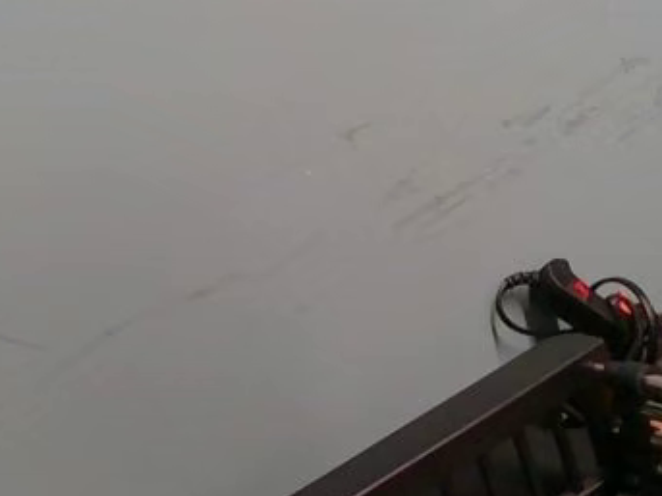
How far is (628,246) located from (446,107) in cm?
18.6

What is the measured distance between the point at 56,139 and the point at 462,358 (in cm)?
28.2

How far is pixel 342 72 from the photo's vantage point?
42.2cm

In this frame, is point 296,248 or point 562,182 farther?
point 562,182

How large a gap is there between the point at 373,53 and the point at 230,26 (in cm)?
8.7

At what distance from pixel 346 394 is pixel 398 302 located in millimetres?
63

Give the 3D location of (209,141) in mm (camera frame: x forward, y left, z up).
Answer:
(388, 62, 54)

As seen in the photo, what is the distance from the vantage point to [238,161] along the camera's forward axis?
1.303 feet

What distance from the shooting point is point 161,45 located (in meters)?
0.367

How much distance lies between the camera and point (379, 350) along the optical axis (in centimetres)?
46.0

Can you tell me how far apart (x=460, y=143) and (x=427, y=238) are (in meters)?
0.059

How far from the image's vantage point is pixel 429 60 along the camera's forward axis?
0.452 metres

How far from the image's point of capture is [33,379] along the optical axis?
360 millimetres

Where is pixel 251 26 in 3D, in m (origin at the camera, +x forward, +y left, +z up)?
(0.388, 0.040, 0.110)

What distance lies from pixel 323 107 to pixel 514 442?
20.2 centimetres

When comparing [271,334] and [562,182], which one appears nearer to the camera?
[271,334]

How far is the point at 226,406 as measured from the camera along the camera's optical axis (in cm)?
41.1

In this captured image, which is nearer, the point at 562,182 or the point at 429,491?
the point at 429,491

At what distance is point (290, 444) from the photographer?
17.13 inches

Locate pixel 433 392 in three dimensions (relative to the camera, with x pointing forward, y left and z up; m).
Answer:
(0.485, -0.063, -0.091)

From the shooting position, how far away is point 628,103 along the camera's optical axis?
53.7 centimetres
